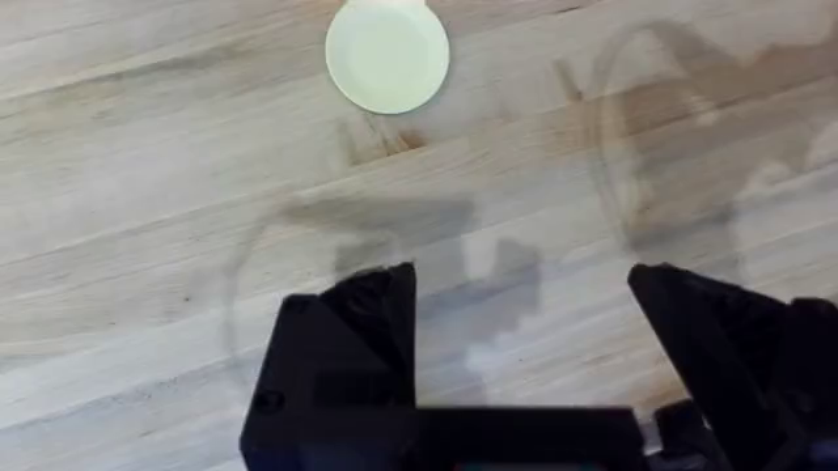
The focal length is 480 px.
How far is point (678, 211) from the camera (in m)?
0.481
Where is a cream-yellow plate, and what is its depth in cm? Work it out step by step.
Position in the image: (388, 56)
Edges: (326, 56), (448, 56)
Apparent size = 448 - 326 = 122 px
Real size ≈ 11.3 cm
Depth = focal length · real size / apparent size = 480 · 11.3 / 122 = 44.5 cm
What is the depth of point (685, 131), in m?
0.482
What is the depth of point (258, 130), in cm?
43.9
